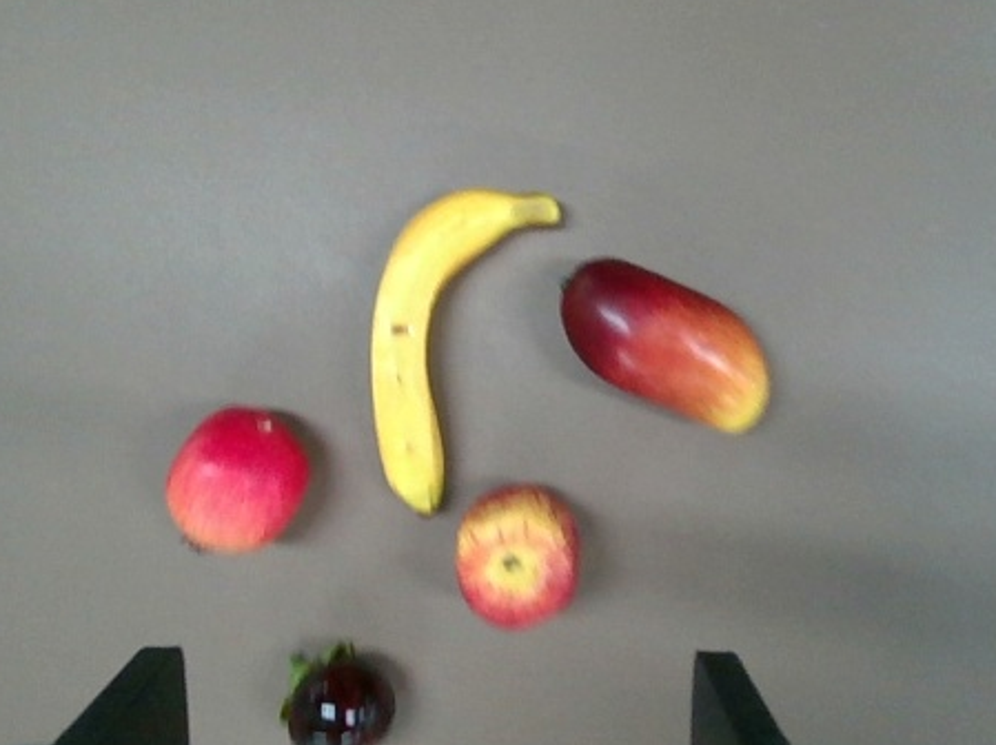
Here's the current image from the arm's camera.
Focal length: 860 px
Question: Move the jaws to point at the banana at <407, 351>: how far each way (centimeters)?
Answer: left 3.7 centimetres; up 4.6 centimetres

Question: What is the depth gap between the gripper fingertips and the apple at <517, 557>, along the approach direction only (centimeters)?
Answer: 27.5 centimetres

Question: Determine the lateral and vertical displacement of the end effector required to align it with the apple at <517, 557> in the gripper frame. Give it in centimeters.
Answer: right 2.3 centimetres; down 5.8 centimetres

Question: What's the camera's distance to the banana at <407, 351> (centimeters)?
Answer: 47.3 centimetres

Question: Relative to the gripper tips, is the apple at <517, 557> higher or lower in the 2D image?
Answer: higher

